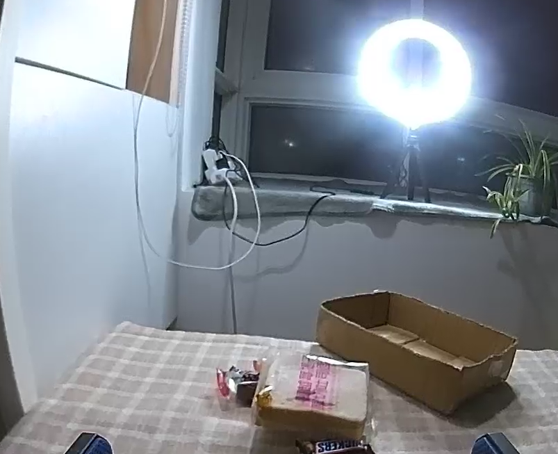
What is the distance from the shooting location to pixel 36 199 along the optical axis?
1.468 feet

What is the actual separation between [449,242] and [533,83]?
1.20 meters

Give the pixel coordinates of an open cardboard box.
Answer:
(415, 352)

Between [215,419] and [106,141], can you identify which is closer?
[215,419]

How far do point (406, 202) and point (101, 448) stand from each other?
37.81 inches

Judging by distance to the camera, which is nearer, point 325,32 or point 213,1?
point 213,1

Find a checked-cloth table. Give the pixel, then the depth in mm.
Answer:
[134,407], 417 mm

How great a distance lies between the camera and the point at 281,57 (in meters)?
1.68

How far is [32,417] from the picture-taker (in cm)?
37.5

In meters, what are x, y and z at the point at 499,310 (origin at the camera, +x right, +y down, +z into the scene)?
(0.572, 0.197, 0.990)

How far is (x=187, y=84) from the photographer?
3.269 feet

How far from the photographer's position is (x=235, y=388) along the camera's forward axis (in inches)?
18.15

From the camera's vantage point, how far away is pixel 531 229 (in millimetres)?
956

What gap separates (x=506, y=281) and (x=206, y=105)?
3.088 ft

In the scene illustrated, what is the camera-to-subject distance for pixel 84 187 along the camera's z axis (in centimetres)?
56.4

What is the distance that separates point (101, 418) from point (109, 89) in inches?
18.93

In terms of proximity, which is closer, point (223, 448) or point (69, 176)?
point (223, 448)

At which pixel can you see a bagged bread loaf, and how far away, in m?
(313, 393), 0.371 m

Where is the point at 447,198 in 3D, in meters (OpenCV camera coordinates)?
(0.638, -0.127, 1.552)

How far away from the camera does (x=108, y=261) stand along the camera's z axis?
653 mm
